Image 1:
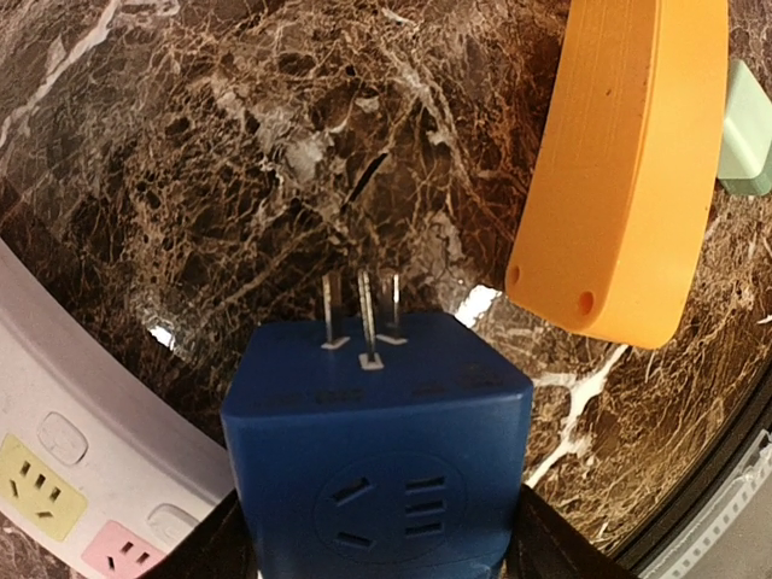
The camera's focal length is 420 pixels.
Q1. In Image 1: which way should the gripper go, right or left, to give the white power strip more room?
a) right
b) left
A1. a) right

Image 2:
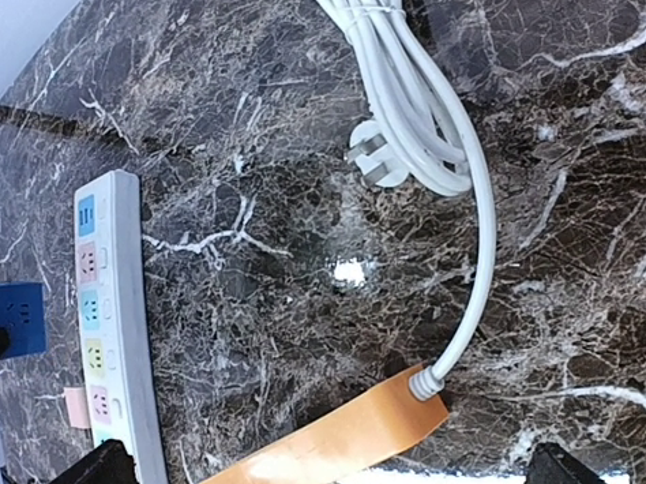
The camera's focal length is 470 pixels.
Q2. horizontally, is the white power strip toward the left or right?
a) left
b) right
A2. a) left

